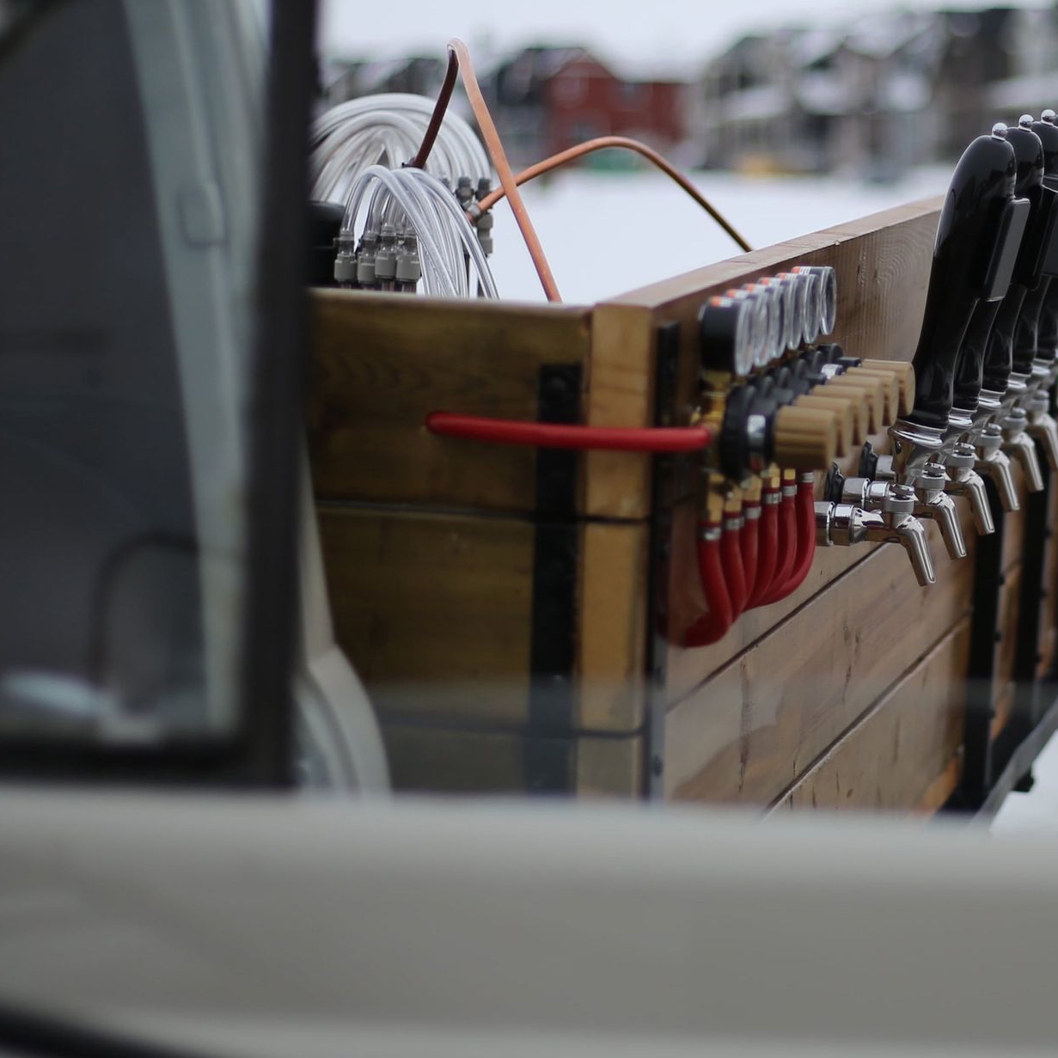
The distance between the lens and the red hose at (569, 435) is 3.33 m.
